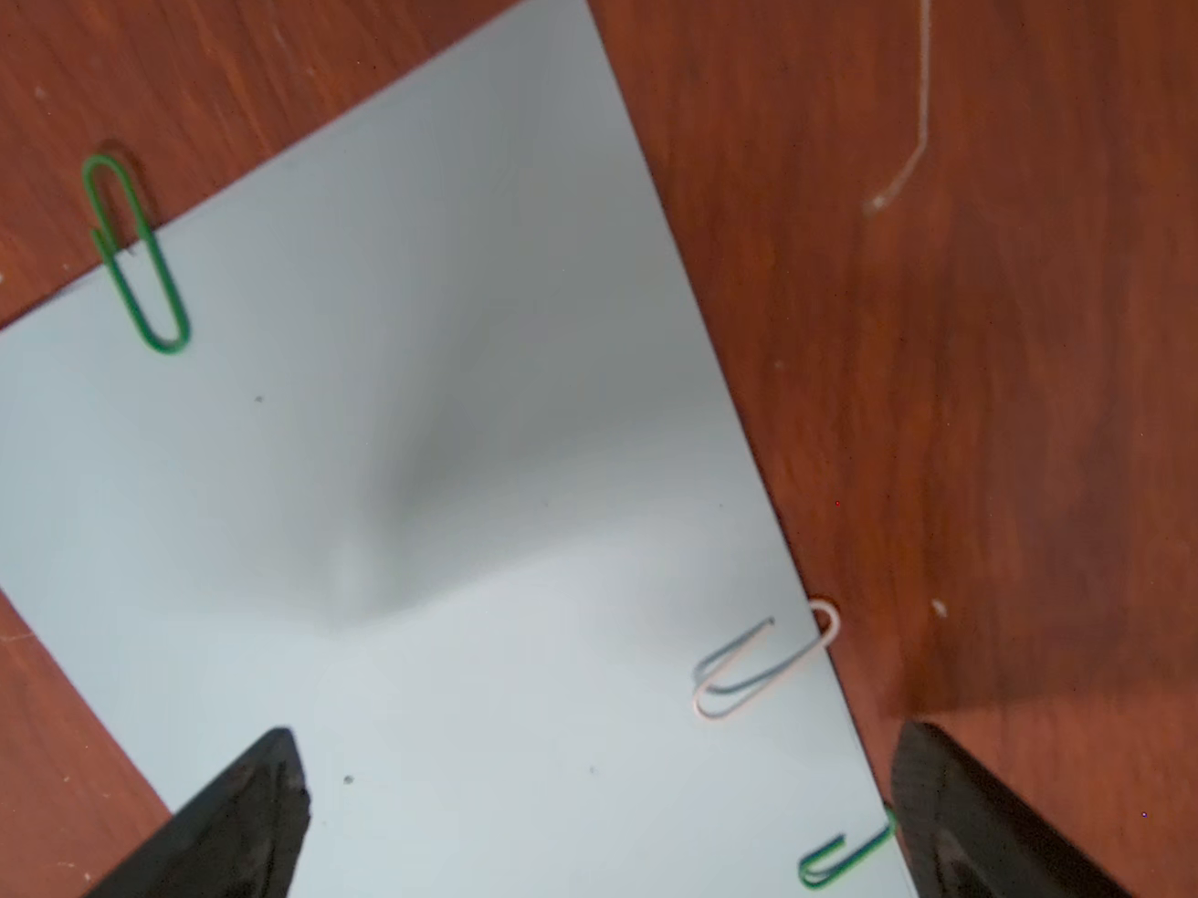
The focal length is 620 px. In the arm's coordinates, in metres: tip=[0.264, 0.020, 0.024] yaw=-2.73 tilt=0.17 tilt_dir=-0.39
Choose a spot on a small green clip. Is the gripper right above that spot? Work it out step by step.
Small green clip: at (845, 856)
Spot straight below the gripper: (620, 685)
Gap right in the picture ~ 0.043 m
Gap up in the picture ~ -0.033 m
Picture right, in the arm's axes = (cos(yaw), sin(yaw)) = (cos(-2.73), sin(-2.73)) = (-0.916, -0.400)
Picture up, in the arm's axes = (-sin(yaw), cos(yaw)) = (0.400, -0.916)
Move = gap right * picture right + gap up * picture up = 0.043 * (-0.916, -0.400) + (-0.033) * (0.400, -0.916) = (-0.053, 0.013) m
Target = tip + move = (0.264, 0.020) + (-0.053, 0.013) = (0.211, 0.033) m
Distance to move = sqrt((-0.053)**2 + 0.013**2) = 0.055 m
Lined up (within 0.02 m)? 0.055 >= 0.02, so no
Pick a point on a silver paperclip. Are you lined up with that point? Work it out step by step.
Silver paperclip: at (763, 662)
Spot straight below the gripper: (620, 685)
Gap right in the picture ~ 0.025 m
Gap up in the picture ~ 0.007 m
Picture right, in the arm's axes = (cos(yaw), sin(yaw)) = (cos(-2.73), sin(-2.73)) = (-0.916, -0.400)
Picture up, in the arm's axes = (-sin(yaw), cos(yaw)) = (0.400, -0.916)
Move = gap right * picture right + gap up * picture up = 0.025 * (-0.916, -0.400) + 0.007 * (0.400, -0.916) = (-0.020, -0.016) m
Target = tip + move = (0.264, 0.020) + (-0.020, -0.016) = (0.244, 0.004) m
Distance to move = sqrt((-0.020)**2 + (-0.016)**2) = 0.026 m
Lined up (within 0.02 m)? 0.026 >= 0.02, so no
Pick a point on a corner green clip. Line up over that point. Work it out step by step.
Corner green clip: at (137, 256)
Spot straight below the gripper: (620, 685)
Gap right in the picture ~ -0.076 m
Gap up in the picture ~ 0.068 m
Picture right, in the arm's axes = (cos(yaw), sin(yaw)) = (cos(-2.73), sin(-2.73)) = (-0.916, -0.400)
Picture up, in the arm's axes = (-sin(yaw), cos(yaw)) = (0.400, -0.916)
Move = gap right * picture right + gap up * picture up = -0.076 * (-0.916, -0.400) + 0.068 * (0.400, -0.916) = (0.097, -0.032) m
Target = tip + move = (0.264, 0.020) + (0.097, -0.032) = (0.361, -0.012) m
Distance to move = sqrt(0.097**2 + (-0.032)**2) = 0.102 m
Lined up to begin with (within 0.02 m)? 0.102 >= 0.02, so no
